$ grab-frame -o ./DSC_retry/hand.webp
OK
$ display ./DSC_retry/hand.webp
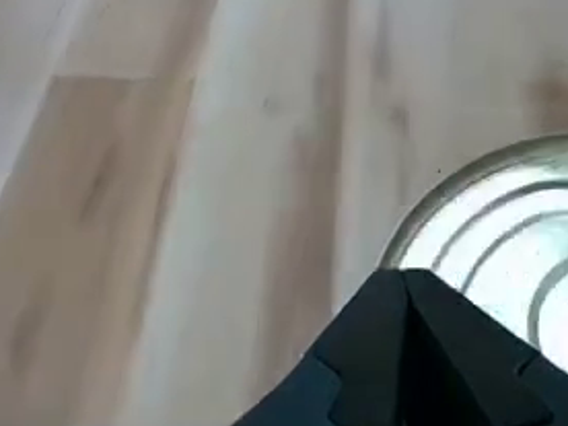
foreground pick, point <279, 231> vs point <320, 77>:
Point <279, 231>
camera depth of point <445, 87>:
163 millimetres
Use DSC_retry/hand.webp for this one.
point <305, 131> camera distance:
160 millimetres
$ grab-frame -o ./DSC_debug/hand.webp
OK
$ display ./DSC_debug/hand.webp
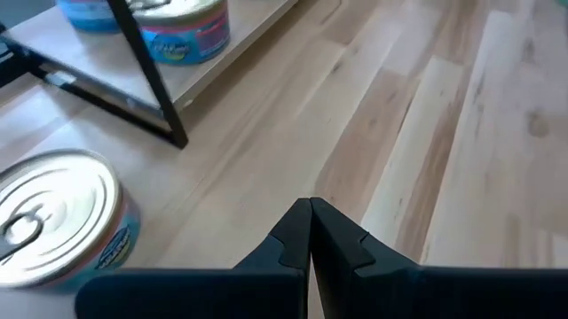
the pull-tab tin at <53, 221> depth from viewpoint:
158 millimetres
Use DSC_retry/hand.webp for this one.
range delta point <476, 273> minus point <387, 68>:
-47 millimetres
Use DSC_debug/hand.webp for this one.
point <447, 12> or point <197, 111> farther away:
Point <447, 12>
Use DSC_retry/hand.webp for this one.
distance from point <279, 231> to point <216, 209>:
15 millimetres
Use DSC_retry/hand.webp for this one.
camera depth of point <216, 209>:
151 millimetres
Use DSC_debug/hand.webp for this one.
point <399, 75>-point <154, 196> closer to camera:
Point <154, 196>
